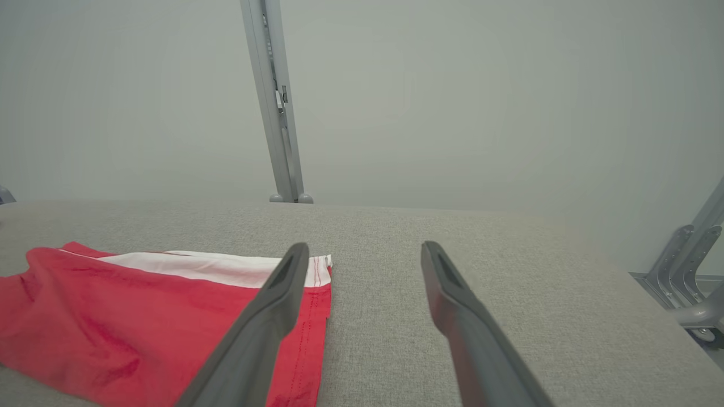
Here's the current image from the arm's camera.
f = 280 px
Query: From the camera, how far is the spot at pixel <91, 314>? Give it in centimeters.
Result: 20.0 centimetres
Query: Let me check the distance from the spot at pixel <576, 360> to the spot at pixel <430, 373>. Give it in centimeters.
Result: 11.6 centimetres
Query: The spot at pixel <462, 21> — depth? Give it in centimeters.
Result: 53.7 centimetres
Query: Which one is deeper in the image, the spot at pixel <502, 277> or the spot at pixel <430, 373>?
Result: the spot at pixel <502, 277>
